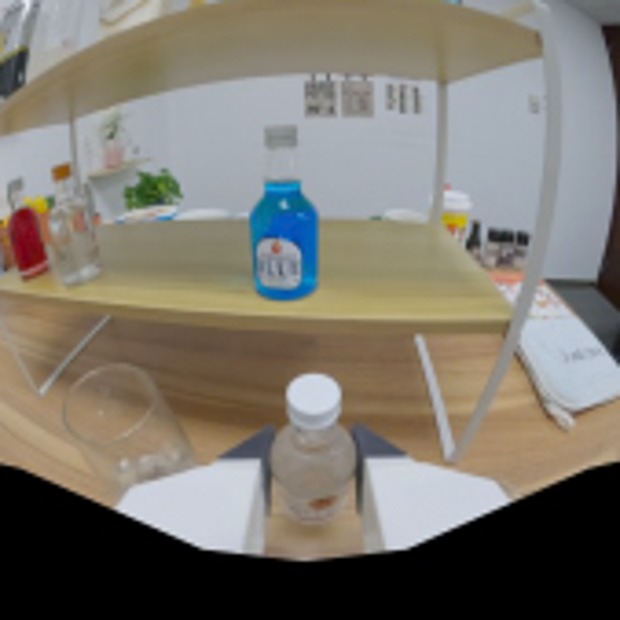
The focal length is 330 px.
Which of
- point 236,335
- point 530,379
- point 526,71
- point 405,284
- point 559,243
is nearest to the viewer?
point 405,284

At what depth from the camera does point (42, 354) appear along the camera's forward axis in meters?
0.357

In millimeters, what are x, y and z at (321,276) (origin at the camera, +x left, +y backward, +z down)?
(-8, -217, -22)

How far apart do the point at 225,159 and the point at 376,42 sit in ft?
6.359

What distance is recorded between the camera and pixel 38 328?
408 mm

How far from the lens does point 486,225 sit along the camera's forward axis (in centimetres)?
188.8

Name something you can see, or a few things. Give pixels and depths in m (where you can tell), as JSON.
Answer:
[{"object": "counter", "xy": [5, 412]}, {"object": "blue bottle", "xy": [284, 232], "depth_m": 0.166}, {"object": "empty clear glass", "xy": [126, 420]}, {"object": "small clear bottle", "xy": [313, 453]}]

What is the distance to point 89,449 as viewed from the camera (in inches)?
4.71

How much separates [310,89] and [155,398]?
1927mm

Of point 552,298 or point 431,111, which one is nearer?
point 552,298

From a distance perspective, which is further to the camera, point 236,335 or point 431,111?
point 431,111

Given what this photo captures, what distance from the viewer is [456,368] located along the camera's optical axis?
35.8cm

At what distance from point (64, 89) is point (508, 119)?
2253 mm

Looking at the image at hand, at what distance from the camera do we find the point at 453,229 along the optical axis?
559 mm

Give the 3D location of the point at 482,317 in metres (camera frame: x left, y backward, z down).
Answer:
(-0.101, -0.169, 0.007)

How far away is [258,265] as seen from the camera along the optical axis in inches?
7.14

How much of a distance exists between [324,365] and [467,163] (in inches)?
74.98

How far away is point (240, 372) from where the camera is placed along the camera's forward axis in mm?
364
